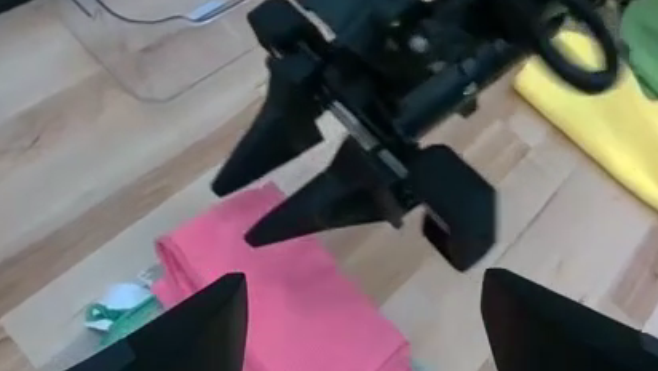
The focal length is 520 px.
(1) Camera distance of point (494,298)? Report lengths in m. Leave out the unit.
Solution: 0.100
(2) depth of point (379,303)
Report lengths in m. Leave out the unit.
Solution: 0.407
(3) Depth estimate for point (184,194), please. Report lengths in m. Leave out the unit.
Solution: 0.406
(4) From the camera, how far is point (572,219)? Report lengths in m. Leave out the unit.
Solution: 0.493
(5) What's the depth to point (45,130)? Report lengths in m. Leave out the unit.
Solution: 0.401
(6) Is point (225,256) out past 0.5 meters from the camera? (Y/N)
Solution: N.
(7) Distance from point (379,303) to point (225,256)? Report lengths in m. Leave out the unit.
Solution: 0.150
